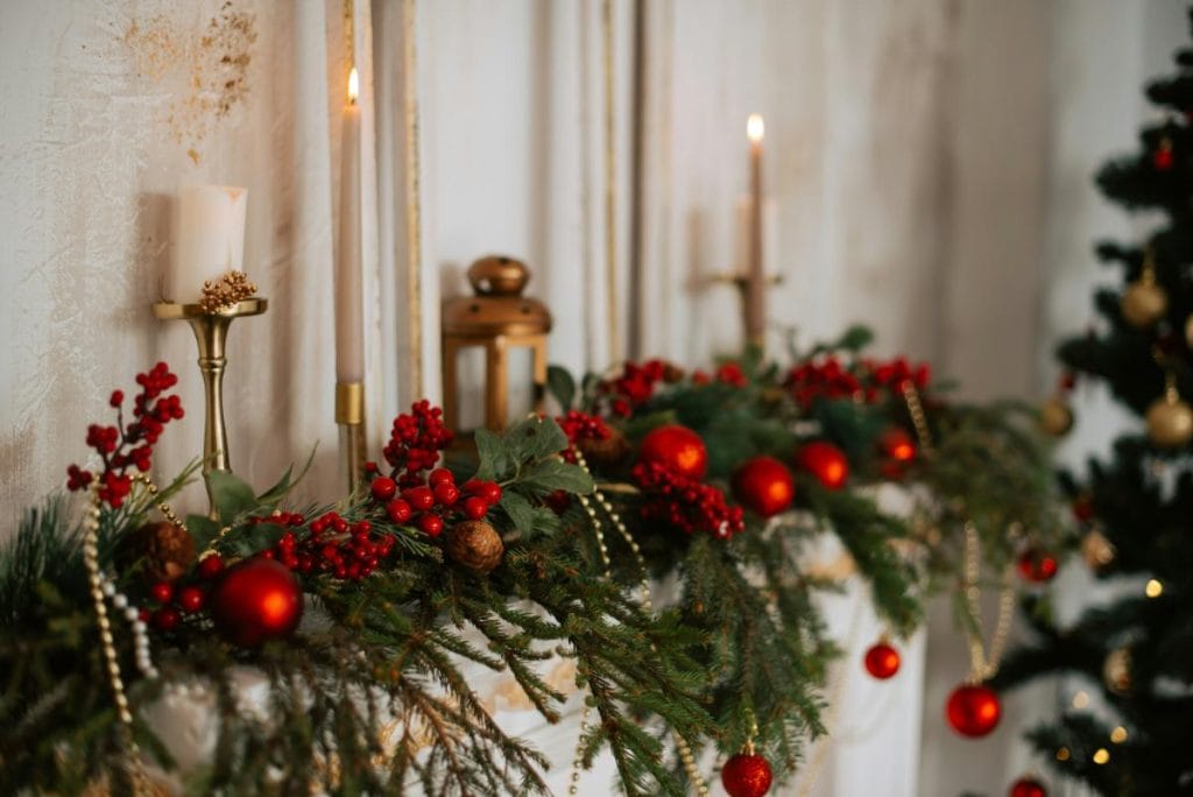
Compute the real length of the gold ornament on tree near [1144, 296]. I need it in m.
About 0.09 m.

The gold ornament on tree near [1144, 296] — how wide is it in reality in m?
About 0.05 m.

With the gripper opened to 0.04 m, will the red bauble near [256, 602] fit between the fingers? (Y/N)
N.

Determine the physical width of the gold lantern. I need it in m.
About 0.09 m.

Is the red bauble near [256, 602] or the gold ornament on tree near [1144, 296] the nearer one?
The red bauble.

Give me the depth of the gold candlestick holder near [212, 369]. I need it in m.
About 1.13 m.

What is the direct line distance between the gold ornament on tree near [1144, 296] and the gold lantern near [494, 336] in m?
About 0.77 m.

